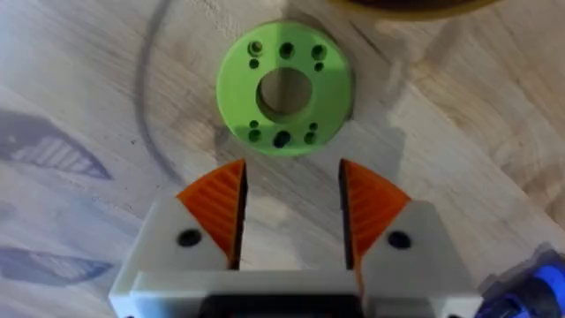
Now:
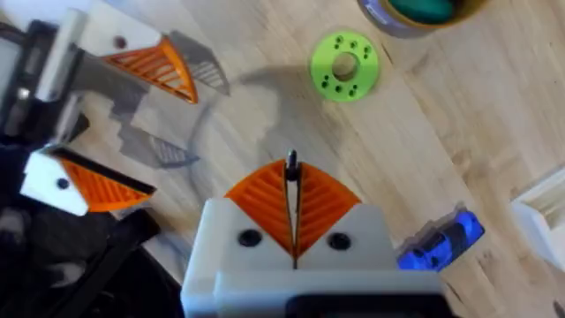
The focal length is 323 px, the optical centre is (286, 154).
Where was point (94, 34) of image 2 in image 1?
out of view
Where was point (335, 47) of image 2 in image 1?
[253, 65]
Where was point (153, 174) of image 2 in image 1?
[63, 293]
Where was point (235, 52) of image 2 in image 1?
[86, 112]
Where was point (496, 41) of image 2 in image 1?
out of view
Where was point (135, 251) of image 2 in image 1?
hidden
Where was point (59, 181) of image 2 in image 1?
out of view
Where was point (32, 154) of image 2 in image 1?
out of view
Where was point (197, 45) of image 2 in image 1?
[20, 117]
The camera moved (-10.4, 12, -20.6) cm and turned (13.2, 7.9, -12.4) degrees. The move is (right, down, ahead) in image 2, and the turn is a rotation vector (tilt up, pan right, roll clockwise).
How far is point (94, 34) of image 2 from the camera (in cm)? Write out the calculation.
In image 1: out of view, so can't triangulate
Depth by eye ≈ 24.0 cm
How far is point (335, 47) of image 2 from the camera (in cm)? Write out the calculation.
In image 1: (253, 65)
Lens distortion: small
Corrected for the turn = (253, 65) rotated by (-13.2, -7.9, 12.4) degrees = (221, 131)
Disparity in x = 221 - 335 = -114 px
Pixels from centre = 221 - 286 = -65 px
Depth = (focal length * move right - pixels from centre * move ahead) / disparity = (323 * (-10.4) - (-65) * (-20.6)) / (-114) = (-3359.2 - 1339) / (-114) = -4698.2 / (-114) = 41.2 cm
